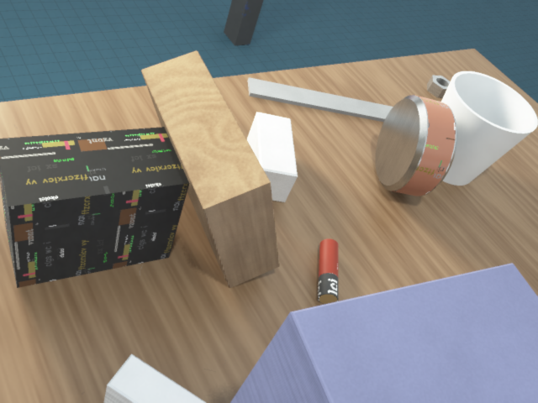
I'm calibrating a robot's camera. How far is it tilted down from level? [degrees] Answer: 45
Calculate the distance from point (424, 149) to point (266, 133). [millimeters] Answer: 127
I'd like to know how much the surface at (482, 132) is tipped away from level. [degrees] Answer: 81
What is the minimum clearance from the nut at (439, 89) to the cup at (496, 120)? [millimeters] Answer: 86
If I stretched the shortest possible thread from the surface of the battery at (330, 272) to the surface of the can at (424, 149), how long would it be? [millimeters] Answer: 84
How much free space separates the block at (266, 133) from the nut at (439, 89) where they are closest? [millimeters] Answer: 247
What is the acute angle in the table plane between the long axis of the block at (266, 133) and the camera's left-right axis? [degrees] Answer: 87
